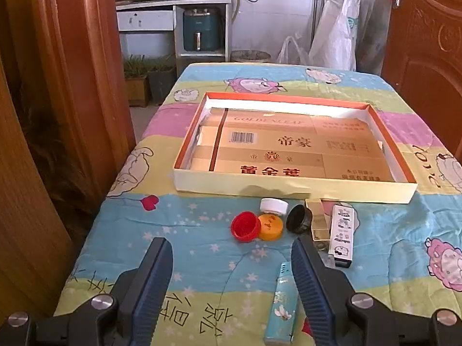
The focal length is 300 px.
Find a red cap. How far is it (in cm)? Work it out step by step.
Pixel: (245, 227)
Edge pixels: (232, 235), (258, 219)
Size in pixels = √((258 - 232)² + (235 - 219)²) = 31 px
Actual size ≈ 3.1 cm
Distance = focal length × actual size / size in pixels = 300 × 3.1 / 31 = 30.0 cm
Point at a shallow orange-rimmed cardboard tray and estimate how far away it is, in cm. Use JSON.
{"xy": [285, 146], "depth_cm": 42.3}
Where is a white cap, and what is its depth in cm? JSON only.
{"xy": [269, 205], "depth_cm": 30.8}
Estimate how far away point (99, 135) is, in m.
0.34
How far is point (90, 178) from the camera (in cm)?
33.0
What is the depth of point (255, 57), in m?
2.04
